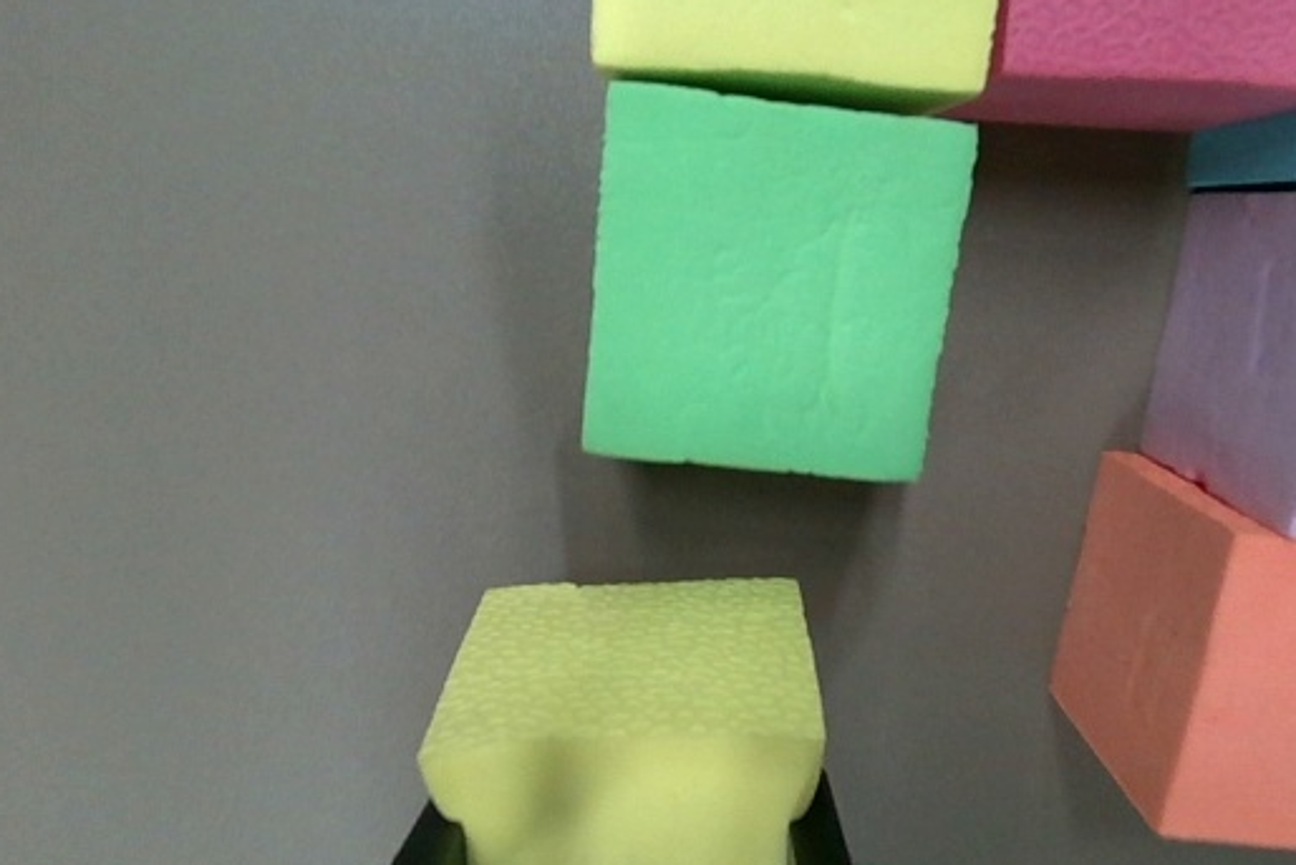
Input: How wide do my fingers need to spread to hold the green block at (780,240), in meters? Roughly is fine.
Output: 0.06 meters wide.
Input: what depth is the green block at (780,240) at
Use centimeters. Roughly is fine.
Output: The green block at (780,240) sits about 16 centimeters away.
